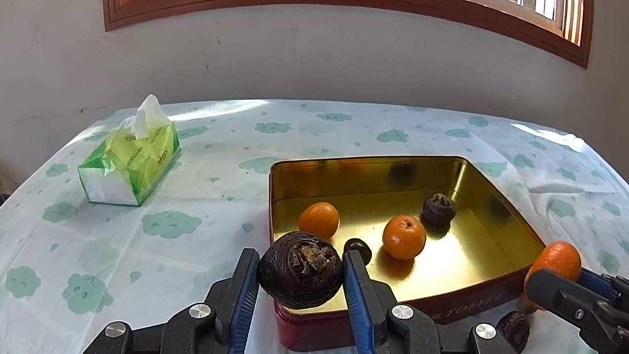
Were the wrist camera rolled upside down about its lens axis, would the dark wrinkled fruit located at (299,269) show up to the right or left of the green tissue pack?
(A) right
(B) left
B
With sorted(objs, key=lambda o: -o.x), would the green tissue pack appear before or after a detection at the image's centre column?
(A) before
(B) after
B
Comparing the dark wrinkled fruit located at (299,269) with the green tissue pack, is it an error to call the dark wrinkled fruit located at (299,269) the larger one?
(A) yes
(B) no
A
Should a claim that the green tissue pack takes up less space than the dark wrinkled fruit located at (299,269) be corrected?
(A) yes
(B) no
A
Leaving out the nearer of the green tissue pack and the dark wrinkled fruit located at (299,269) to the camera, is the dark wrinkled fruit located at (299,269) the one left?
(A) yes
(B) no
B
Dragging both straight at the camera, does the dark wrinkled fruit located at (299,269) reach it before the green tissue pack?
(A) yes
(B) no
A
